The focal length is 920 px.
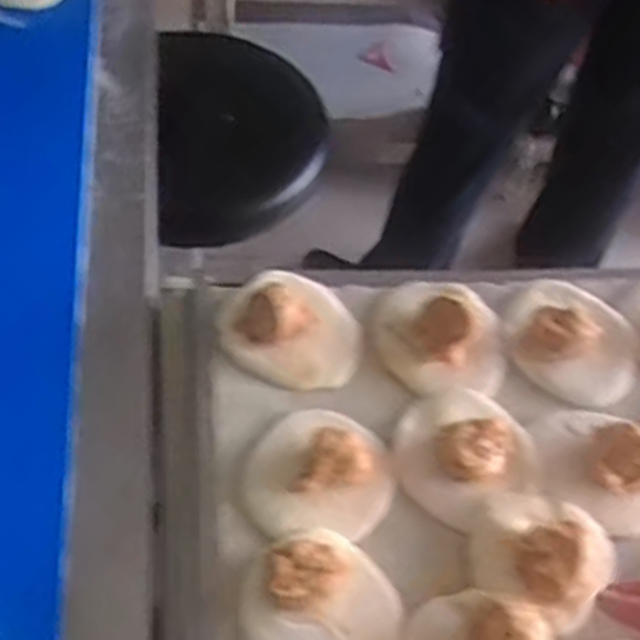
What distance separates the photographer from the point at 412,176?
151.6cm

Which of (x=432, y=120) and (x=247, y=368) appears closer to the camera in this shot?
(x=247, y=368)

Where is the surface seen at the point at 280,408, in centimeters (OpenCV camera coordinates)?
(-2.5, 5.7, 58.8)

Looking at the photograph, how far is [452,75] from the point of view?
4.363ft

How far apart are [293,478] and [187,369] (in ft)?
0.38

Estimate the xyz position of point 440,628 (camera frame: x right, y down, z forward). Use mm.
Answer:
(66, 171, 513)

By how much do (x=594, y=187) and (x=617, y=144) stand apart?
0.11m

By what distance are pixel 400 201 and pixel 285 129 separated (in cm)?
46.1

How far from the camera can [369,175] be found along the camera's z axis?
1720mm

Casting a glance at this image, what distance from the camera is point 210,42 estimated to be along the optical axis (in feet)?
3.67

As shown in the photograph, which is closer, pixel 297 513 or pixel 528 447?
pixel 297 513

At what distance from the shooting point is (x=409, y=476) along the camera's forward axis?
22.72 inches

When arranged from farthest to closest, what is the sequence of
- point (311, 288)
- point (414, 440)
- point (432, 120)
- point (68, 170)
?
point (432, 120) > point (68, 170) > point (311, 288) > point (414, 440)

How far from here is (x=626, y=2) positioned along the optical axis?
4.099 ft

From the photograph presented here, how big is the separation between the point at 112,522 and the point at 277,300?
17.7cm

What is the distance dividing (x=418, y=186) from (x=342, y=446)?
1035 mm

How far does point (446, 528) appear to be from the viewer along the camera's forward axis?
1.840 feet

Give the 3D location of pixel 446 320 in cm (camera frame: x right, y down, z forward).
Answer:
(8.4, 0.1, 63.3)

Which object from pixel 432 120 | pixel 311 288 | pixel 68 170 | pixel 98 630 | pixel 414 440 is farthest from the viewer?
pixel 432 120

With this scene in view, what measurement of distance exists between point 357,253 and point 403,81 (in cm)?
39.0

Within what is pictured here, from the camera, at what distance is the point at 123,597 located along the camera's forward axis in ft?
1.73

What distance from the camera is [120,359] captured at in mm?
625

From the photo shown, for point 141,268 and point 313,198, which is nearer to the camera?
point 141,268
